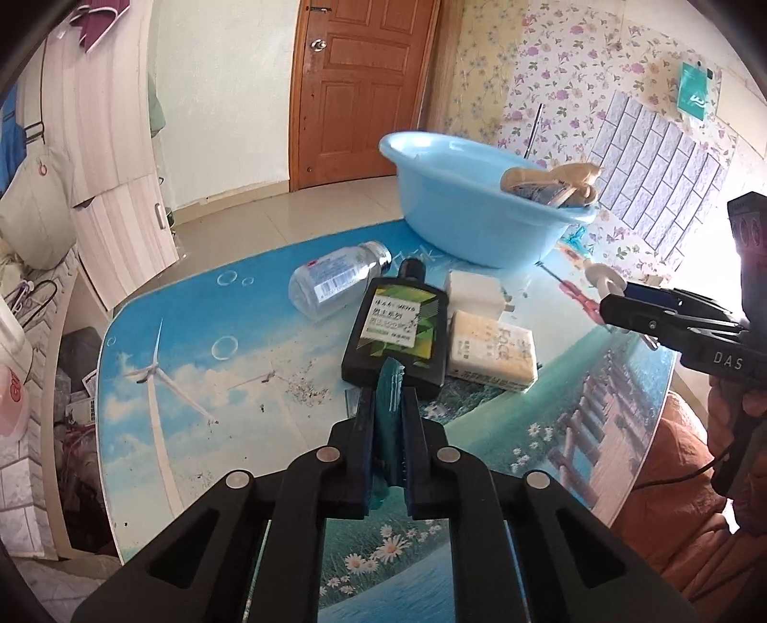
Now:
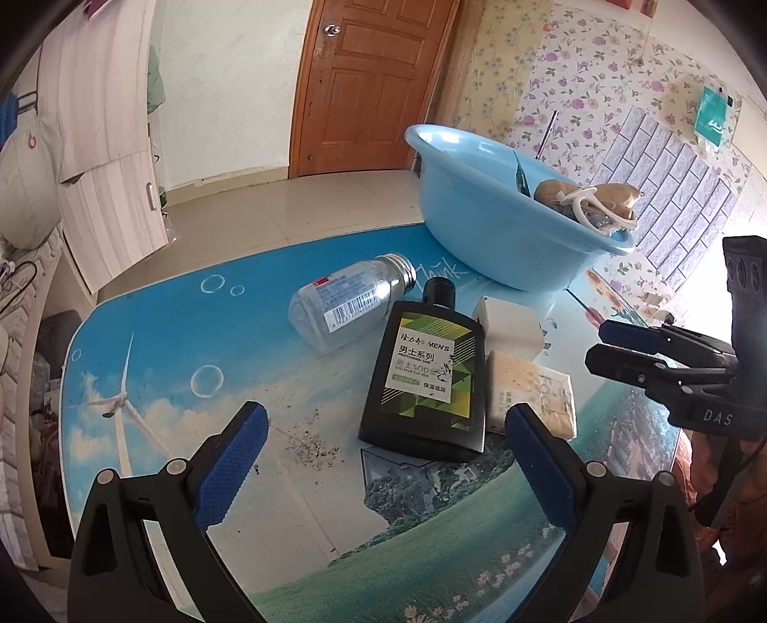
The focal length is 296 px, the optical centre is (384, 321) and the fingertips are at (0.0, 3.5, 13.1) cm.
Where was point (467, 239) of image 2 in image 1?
[438, 226]
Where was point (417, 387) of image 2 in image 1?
[386, 336]
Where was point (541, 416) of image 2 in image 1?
[498, 360]
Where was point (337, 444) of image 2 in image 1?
[326, 387]
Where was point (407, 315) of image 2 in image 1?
[381, 286]
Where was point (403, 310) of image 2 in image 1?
[379, 283]
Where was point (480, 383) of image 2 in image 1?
[442, 334]
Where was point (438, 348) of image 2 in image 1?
[406, 309]
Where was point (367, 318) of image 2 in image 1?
[351, 292]
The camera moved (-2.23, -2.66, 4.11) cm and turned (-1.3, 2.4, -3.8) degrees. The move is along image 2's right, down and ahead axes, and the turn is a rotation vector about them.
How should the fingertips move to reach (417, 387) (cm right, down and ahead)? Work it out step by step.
Match in image 1: (386, 336)
Lens distortion: small
Corrected for the turn = (386, 336) rotated by (1.3, -2.4, 3.8) degrees = (373, 329)
Shift in y = 329 - 387 = -58 px
Pixels from centre = 329 - 321 = 8 px
Depth = (focal length · move down - pixels from centre · move ahead) / shift = (296 · (-2.66) - 8 · 4.11) / (-58) = (-787.36 - 32.88) / (-58) = -820.24 / (-58) = 14.1 cm
Right of the camera = (x - centre x) · depth / focal length = (417 - 384) · 14.1 / 296 = 1.6 cm
Down from the camera = (y - centre y) · depth / focal length = (387 - 321) · 14.1 / 296 = 3.1 cm
From the fingertips = (right, down, depth) - fingertips = (1.6, 3.1, 14.1) - (0.0, 3.5, 13.1) = (1.6, -0.4, 1.0) cm
Between the fingers? maybe
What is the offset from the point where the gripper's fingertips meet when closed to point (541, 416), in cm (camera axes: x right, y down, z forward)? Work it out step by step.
Match in image 1: (498, 360)
Lens distortion: too large to triangulate
Depth by eye ≈ 13.9 cm
Right of the camera ≈ 8.5 cm
Down from the camera ≈ 5.2 cm
From the fingertips = (right, down, depth) - fingertips = (8.5, 5.2, 13.9) - (0.0, 3.5, 13.1) = (8.5, 1.7, 0.8) cm
Between the fingers? no
